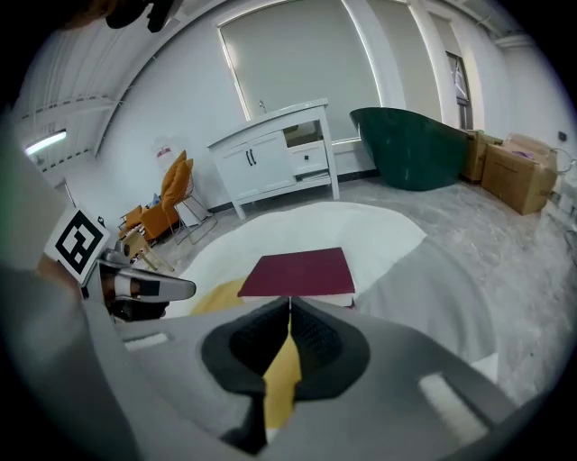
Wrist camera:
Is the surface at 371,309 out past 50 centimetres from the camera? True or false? false
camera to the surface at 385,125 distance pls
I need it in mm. It's 664 millimetres away.
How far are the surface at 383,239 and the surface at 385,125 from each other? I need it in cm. Just about 91.9 centimetres.
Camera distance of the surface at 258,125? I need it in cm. About 82.1 centimetres from the camera.
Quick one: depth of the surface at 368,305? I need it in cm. 21.9 centimetres.
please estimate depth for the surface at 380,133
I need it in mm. Roughly 746 millimetres.
